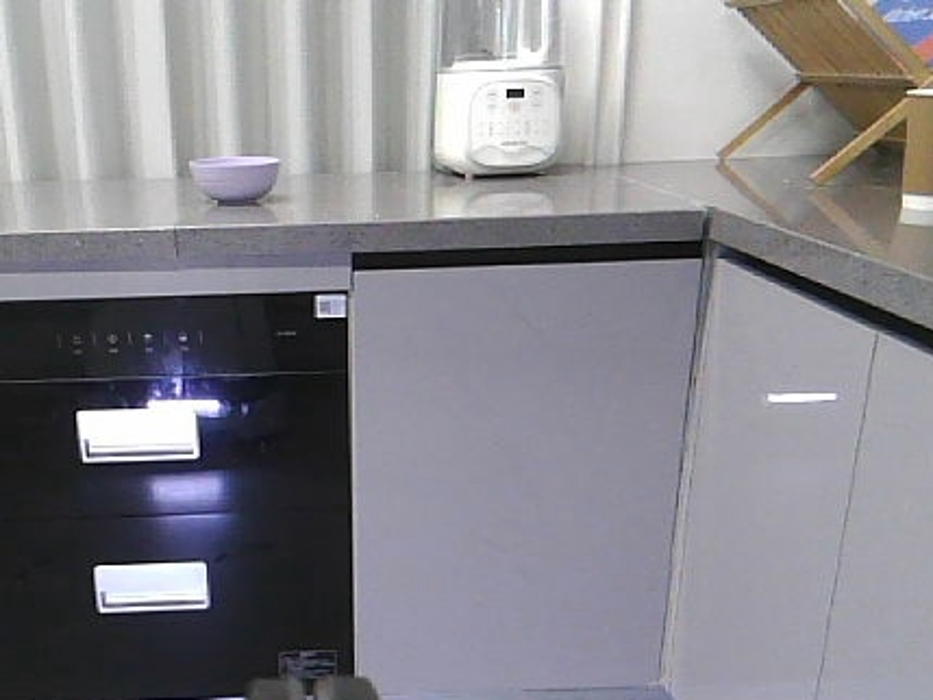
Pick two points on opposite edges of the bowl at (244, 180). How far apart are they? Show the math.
True span ≈ 11.7 cm
Opposite edges: (194, 180), (275, 180)
Span in the image = 275 − 194 = 81 px
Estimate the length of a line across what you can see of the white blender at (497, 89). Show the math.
True span ≈ 19.4 cm
Opposite edges: (438, 89), (562, 89)
Span in the image = 562 − 438 = 124 px
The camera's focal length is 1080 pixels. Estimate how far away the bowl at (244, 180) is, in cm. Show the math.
Depth = focal length × true span / span in the image = 1080 × 11.7 / 81 = 156.0 cm
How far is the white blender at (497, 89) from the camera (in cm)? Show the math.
Depth = focal length × true span / span in the image = 1080 × 19.4 / 124 = 169.0 cm
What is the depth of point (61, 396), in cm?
145.4
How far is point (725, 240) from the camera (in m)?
1.329
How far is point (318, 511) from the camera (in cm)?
152.8
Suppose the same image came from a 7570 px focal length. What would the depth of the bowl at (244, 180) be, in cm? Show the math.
Depth = focal length × true span / span in the image = 7570 × 11.7 / 81 = 1093.4 cm
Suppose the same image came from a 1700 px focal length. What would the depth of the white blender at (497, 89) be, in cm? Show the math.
Depth = focal length × true span / span in the image = 1700 × 19.4 / 124 = 266.0 cm
